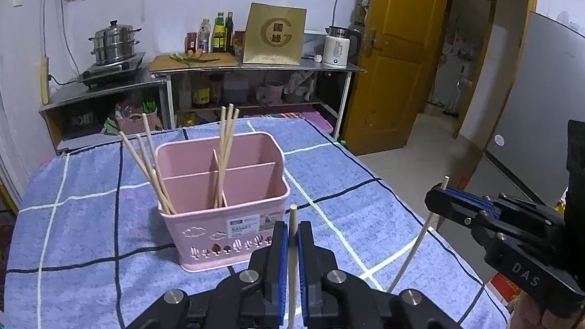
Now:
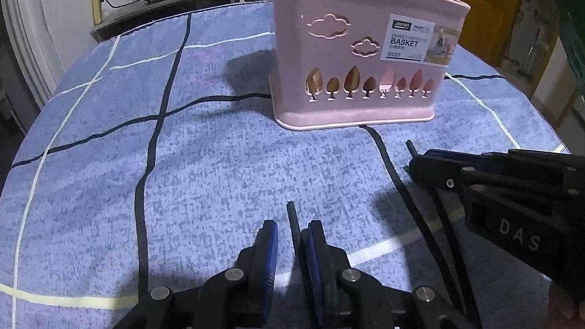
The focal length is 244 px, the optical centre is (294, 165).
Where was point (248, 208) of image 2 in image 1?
hidden
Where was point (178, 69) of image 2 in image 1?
[119, 213]
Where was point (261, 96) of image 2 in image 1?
[172, 246]
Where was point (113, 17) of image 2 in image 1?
[59, 99]
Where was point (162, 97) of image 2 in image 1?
[113, 242]
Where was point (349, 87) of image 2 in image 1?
[215, 251]
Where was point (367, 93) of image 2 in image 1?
[227, 251]
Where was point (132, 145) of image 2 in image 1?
[104, 279]
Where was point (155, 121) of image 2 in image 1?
[114, 262]
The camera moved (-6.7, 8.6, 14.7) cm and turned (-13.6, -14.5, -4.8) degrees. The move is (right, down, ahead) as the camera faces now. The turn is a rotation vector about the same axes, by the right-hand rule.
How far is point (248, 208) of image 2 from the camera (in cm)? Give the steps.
In image 1: hidden, so can't triangulate
Depth ≈ 13.4 cm
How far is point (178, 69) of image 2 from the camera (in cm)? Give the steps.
In image 1: (119, 213)
Lens distortion: too large to triangulate
Depth ≈ 24.3 cm
